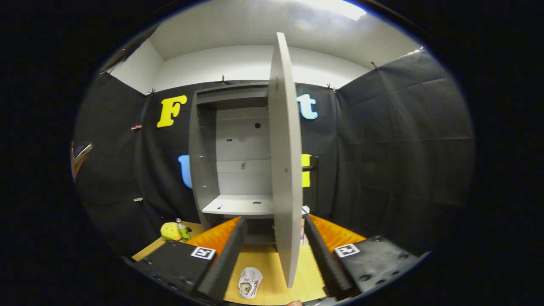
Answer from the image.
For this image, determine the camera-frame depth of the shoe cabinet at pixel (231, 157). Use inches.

Roughly 31.5 inches.

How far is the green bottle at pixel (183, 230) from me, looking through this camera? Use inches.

Roughly 21.6 inches.

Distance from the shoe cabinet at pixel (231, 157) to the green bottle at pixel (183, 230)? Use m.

Roughly 0.590 metres.

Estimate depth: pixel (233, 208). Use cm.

Roughly 57.8 centimetres.

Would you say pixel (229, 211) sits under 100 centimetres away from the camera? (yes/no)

Yes.

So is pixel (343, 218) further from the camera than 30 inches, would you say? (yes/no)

Yes.

